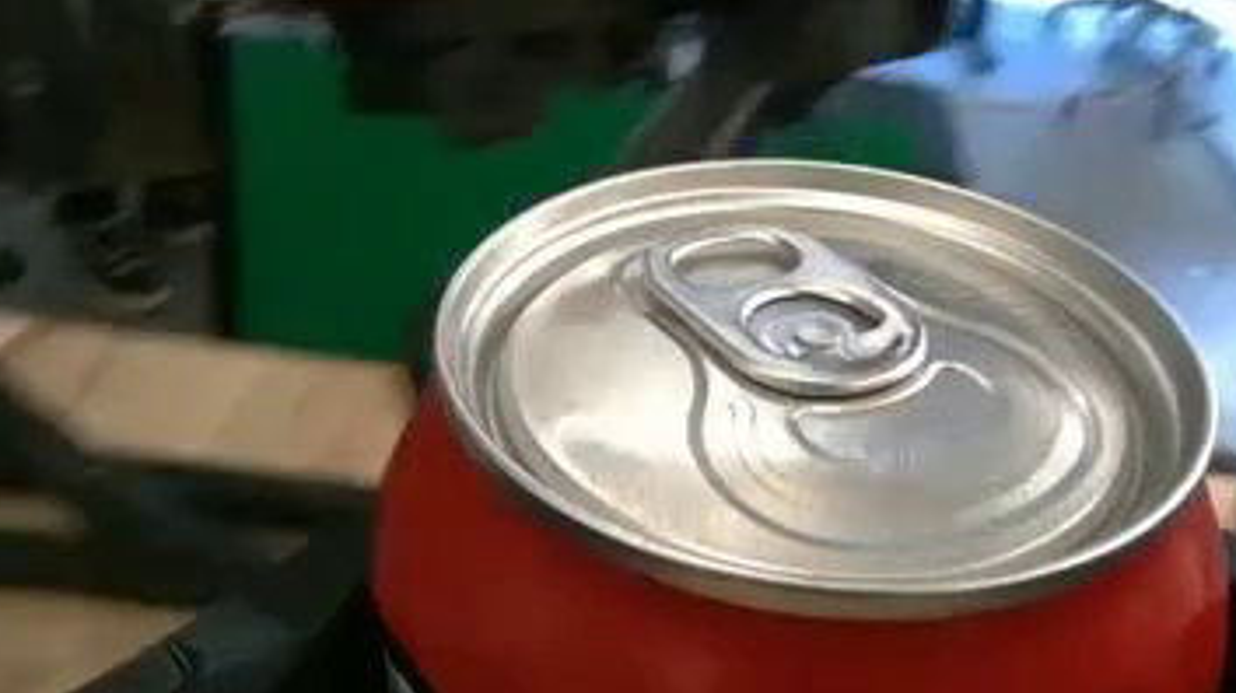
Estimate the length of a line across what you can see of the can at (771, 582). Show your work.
Actual span ≈ 5.9 cm
Edges: (379, 582), (1223, 582)
Span in the image = 1223 − 379 = 844 px
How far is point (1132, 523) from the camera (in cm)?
6.9
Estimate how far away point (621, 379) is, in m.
0.077
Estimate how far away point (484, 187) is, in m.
1.409
